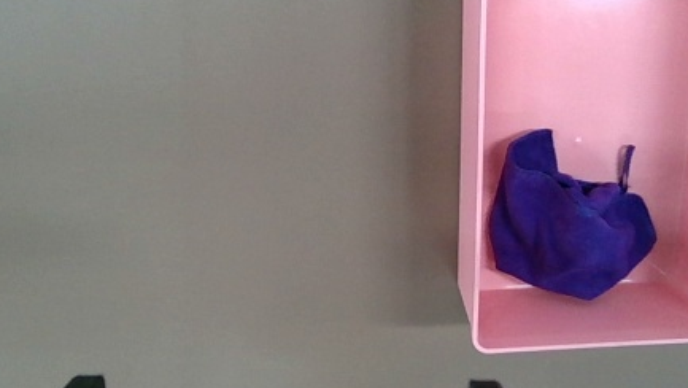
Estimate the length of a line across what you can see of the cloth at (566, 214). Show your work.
Actual span ≈ 15.5 cm
Edge pixels: (495, 200), (655, 233)
Span in the image = √((655 - 495)² + (233 - 200)²) = 163 px
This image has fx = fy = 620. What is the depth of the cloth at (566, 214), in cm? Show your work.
Depth = focal length · actual span / span in the image = 620 · 15.5 / 163 = 59.0 cm
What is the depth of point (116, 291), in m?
0.610
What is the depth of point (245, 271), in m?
0.609
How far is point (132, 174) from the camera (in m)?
0.579
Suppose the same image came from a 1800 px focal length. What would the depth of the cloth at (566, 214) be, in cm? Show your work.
Depth = focal length · actual span / span in the image = 1800 · 15.5 / 163 = 171.2 cm
